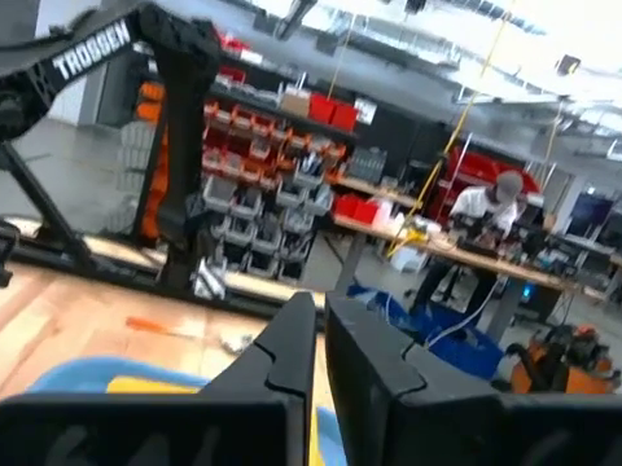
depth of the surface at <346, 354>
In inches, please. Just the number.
3.2

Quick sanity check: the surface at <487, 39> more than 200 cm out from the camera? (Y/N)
Y.

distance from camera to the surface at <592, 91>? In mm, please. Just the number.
4824

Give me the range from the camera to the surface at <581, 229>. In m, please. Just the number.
4.063

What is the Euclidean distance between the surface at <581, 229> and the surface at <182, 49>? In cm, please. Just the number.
444.5

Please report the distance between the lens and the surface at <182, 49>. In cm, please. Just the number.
48.7

